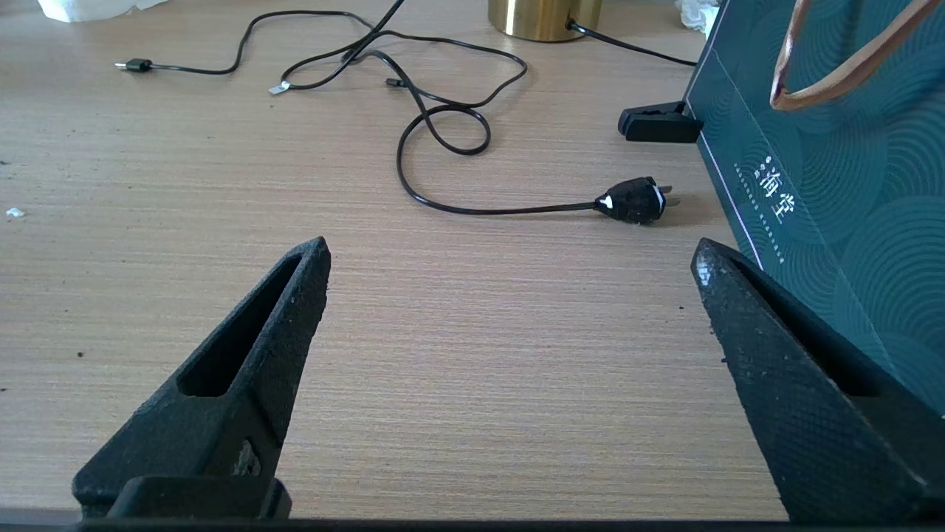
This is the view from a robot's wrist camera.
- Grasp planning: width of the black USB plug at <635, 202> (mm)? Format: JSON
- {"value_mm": 34}
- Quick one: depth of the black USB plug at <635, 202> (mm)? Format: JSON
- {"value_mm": 340}
